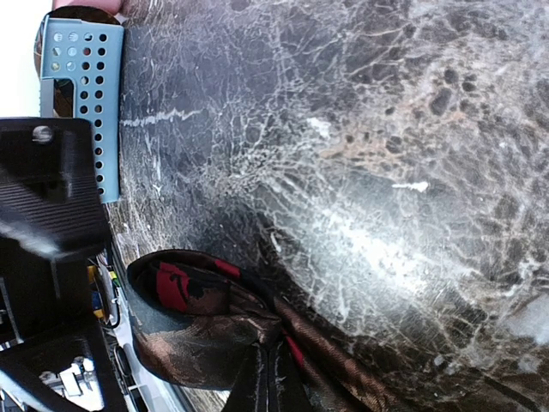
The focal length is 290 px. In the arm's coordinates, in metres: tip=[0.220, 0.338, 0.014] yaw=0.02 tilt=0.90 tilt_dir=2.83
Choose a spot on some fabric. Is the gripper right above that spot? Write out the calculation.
Fabric: pixel (212, 330)
Going straight down, the gripper lands at: (267, 355)
Error right in the image ≈ -0.006 m
Error up in the image ≈ 0.016 m
Image right, in the arm's axes = (cos(yaw), sin(yaw)) = (cos(0.02), sin(0.02)) = (1.000, 0.020)
Image up, in the arm's axes = (-sin(yaw), cos(yaw)) = (-0.020, 1.000)
Move = error right × image right + error up × image up = -0.006 × (1.000, 0.020) + 0.016 × (-0.020, 1.000) = (-0.006, 0.016) m
Goal = tip + move = (0.220, 0.338) + (-0.006, 0.016) = (0.214, 0.354) m
Length of the move = √((-0.006)² + 0.016²) = 0.017 m
Lined up (within 0.02 m)? 0.017 < 0.02, so yes
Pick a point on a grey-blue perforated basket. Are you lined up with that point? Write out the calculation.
Grey-blue perforated basket: pixel (81, 51)
Going straight down, the gripper lands at: (267, 355)
Error right in the image ≈ -0.229 m
Error up in the image ≈ 0.175 m
Image right, in the arm's axes = (cos(yaw), sin(yaw)) = (cos(0.02), sin(0.02)) = (1.000, 0.020)
Image up, in the arm's axes = (-sin(yaw), cos(yaw)) = (-0.020, 1.000)
Move = error right × image right + error up × image up = -0.229 × (1.000, 0.020) + 0.175 × (-0.020, 1.000) = (-0.233, 0.170) m
Goal = tip + move = (0.220, 0.338) + (-0.233, 0.170) = (-0.013, 0.508) m
Length of the move = √((-0.233)² + 0.170²) = 0.288 m
Lined up (within 0.02 m)? 0.288 ≥ 0.02, so no
